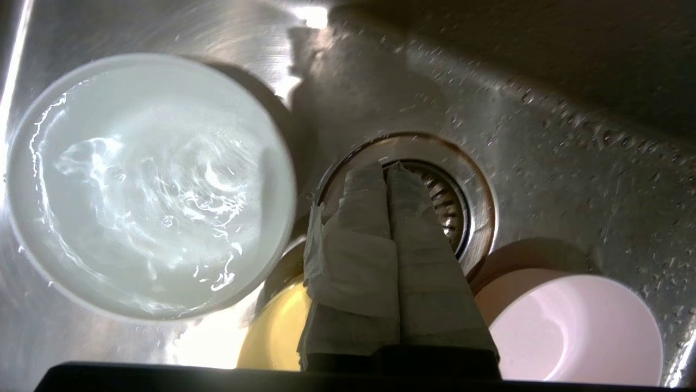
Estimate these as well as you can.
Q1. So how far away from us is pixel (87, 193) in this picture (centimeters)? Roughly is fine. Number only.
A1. 20

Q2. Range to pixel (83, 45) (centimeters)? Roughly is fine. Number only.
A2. 19

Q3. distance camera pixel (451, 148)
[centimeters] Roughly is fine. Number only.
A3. 23

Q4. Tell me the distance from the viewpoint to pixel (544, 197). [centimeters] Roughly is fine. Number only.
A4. 24

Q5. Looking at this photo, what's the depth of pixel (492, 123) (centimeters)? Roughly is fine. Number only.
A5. 23

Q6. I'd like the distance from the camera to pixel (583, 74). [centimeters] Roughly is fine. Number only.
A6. 23

